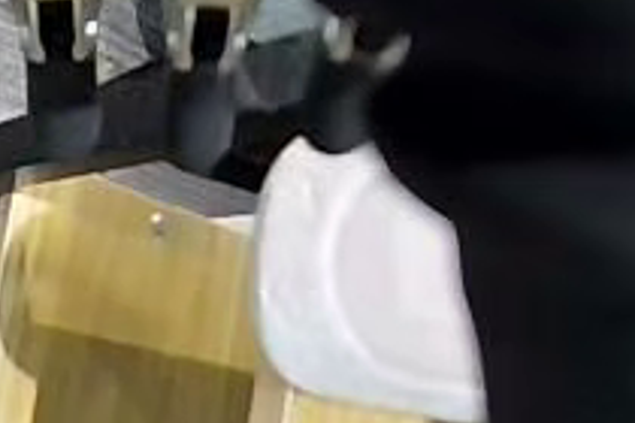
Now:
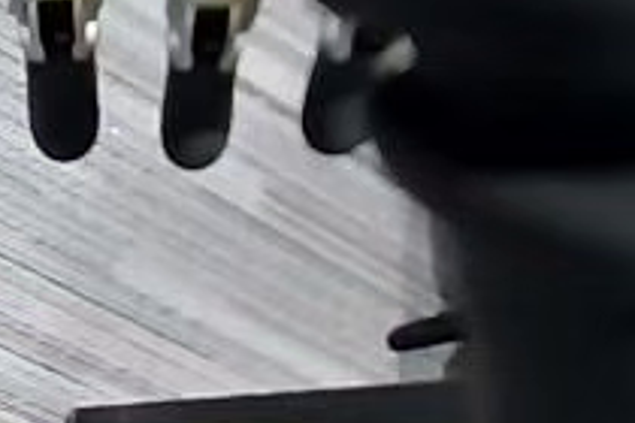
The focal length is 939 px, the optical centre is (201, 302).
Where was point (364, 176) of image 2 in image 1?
out of view
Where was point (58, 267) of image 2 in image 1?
out of view
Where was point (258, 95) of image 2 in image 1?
out of view
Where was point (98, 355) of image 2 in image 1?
out of view
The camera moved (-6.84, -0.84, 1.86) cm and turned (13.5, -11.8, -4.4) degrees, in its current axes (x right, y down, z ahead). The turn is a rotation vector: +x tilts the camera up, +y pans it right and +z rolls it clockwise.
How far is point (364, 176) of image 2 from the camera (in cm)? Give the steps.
Match in image 1: out of view, so can't triangulate
Depth by eye: about 81.8 cm
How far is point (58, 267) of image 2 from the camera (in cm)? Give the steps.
Match in image 1: out of view, so can't triangulate
Depth by eye: about 66.4 cm
